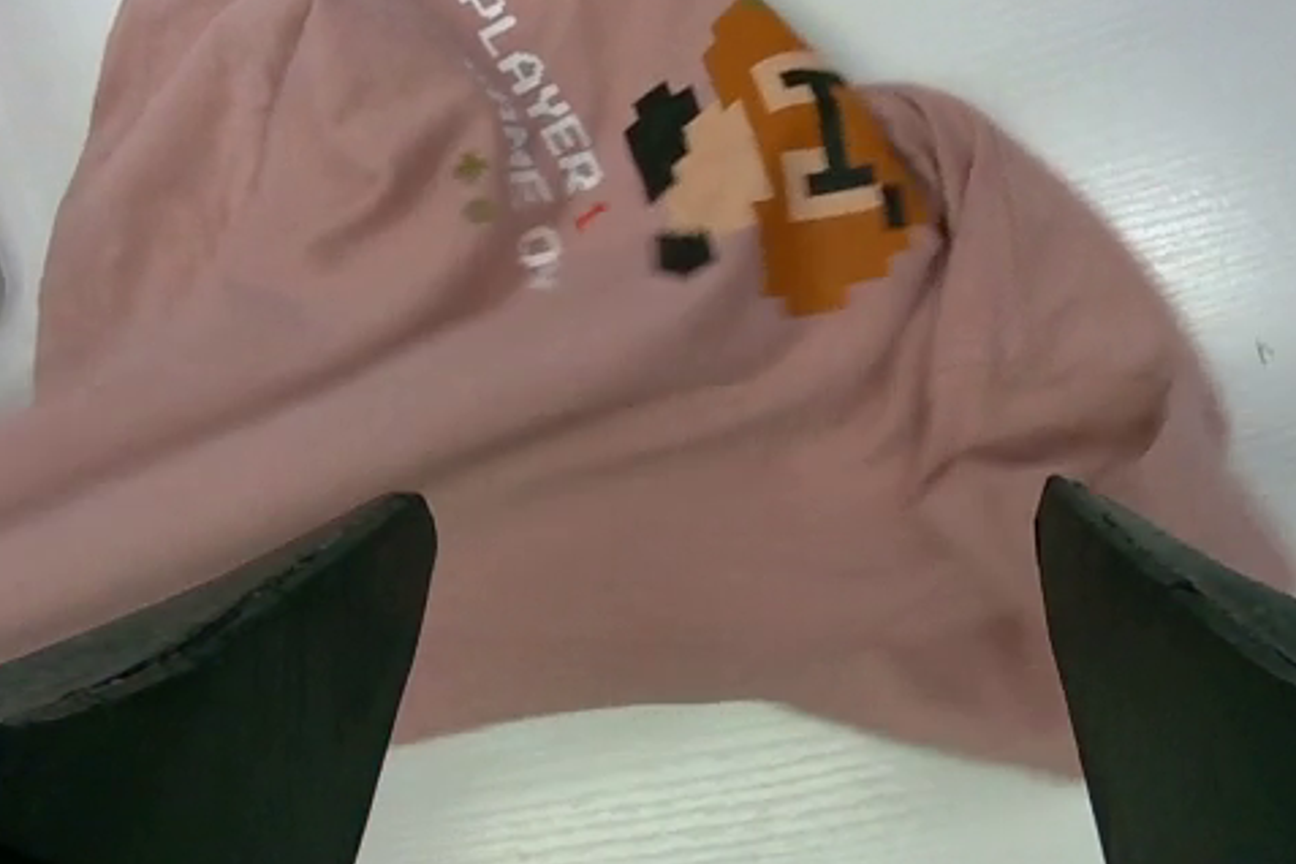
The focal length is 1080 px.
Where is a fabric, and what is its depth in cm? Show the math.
Location: (471, 202)
Opposite edges: (41, 294), (1187, 344)
Apparent size = √((1187 - 41)² + (344 - 294)²) = 1147 px
Actual size ≈ 37.3 cm
Depth = focal length × actual size / apparent size = 1080 × 37.3 / 1147 = 35.1 cm
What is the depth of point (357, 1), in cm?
33.4
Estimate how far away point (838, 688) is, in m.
0.323
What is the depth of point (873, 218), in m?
0.315
